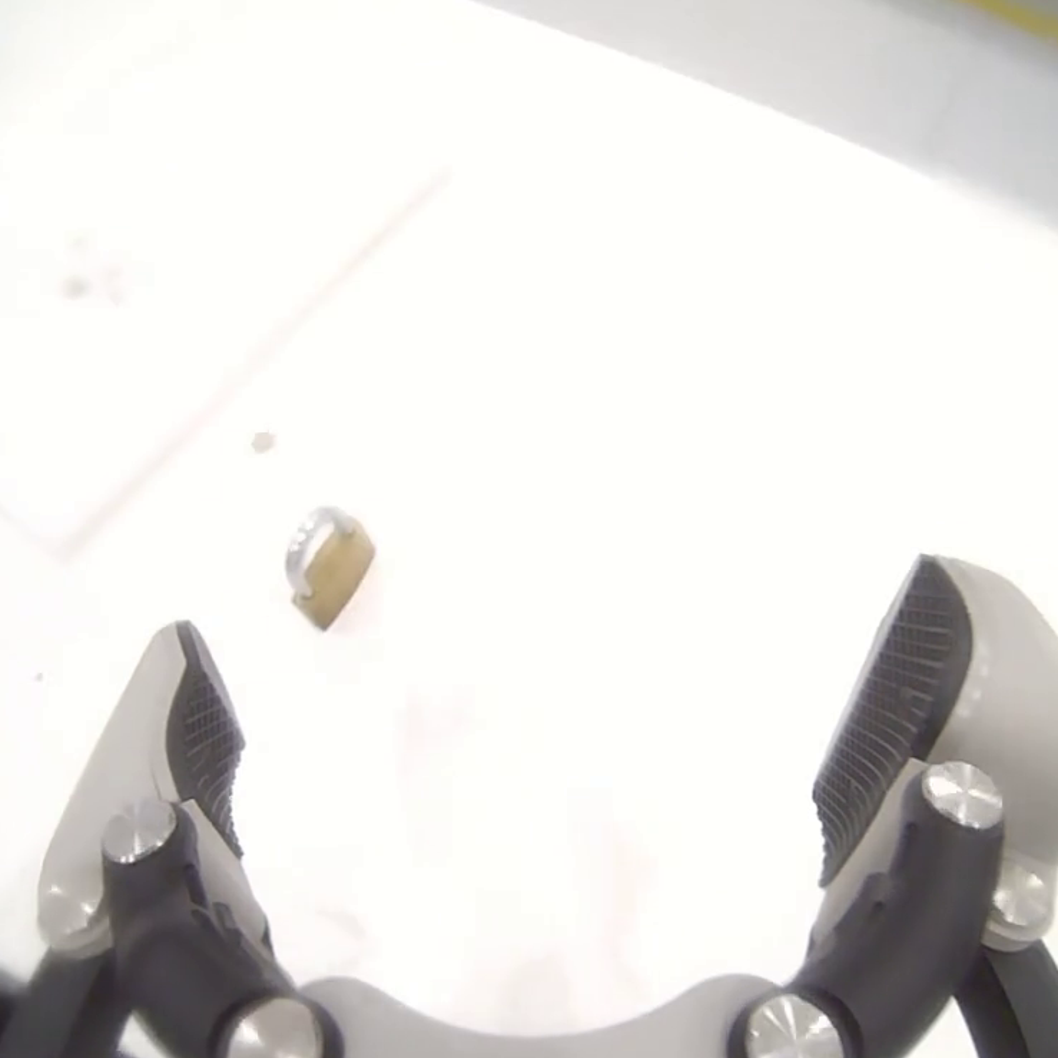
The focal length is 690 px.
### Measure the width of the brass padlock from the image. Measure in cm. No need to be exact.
3 cm

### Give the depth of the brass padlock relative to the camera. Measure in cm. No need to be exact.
28 cm

